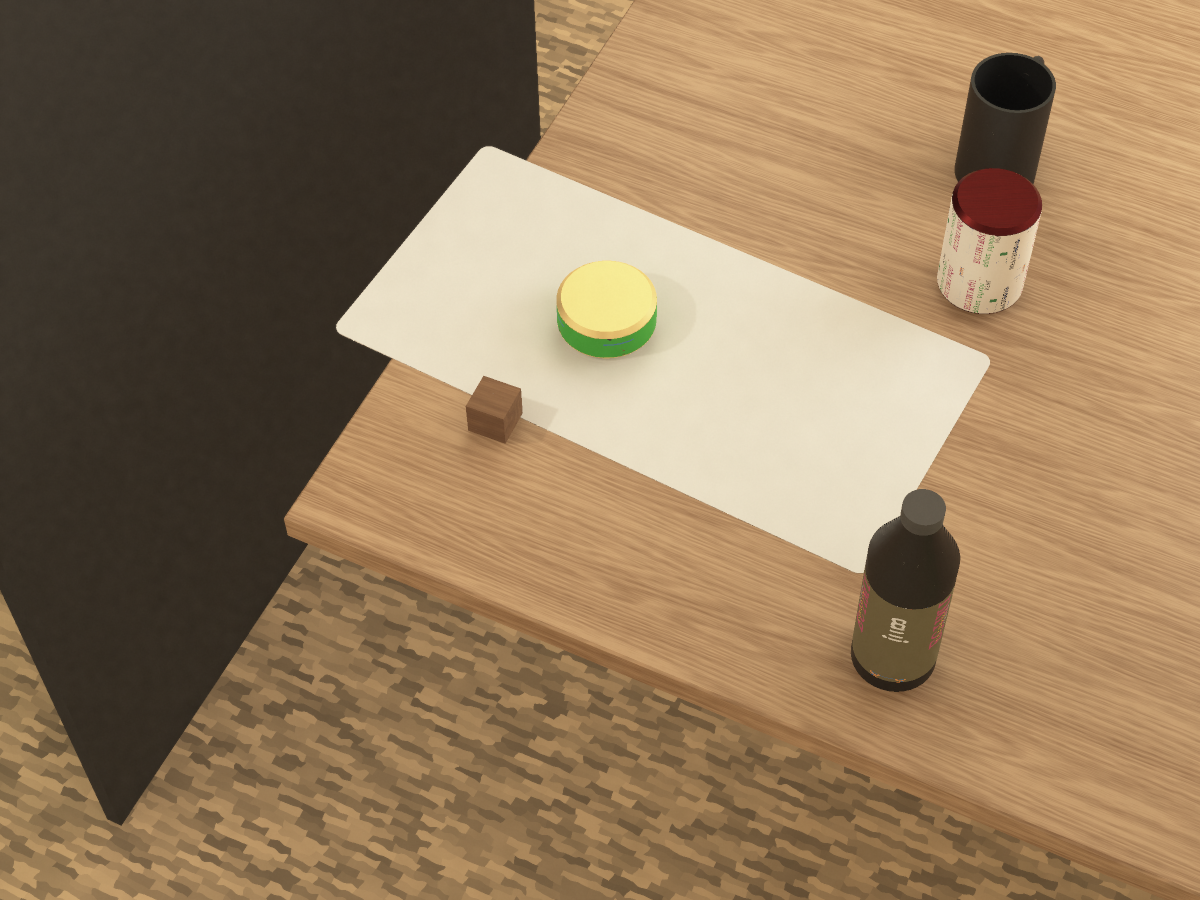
Is the distance from the camera to the bottle @ (905, 595) smaller than the distance from the camera to the can @ (988, 240)? (Y/N) Answer: Y
From where this photo was taken, how far away is the mug @ (1005, 128)? Answer: about 1.80 m
Give me the depth of the surface at (180, 581). Answer: about 2.40 m
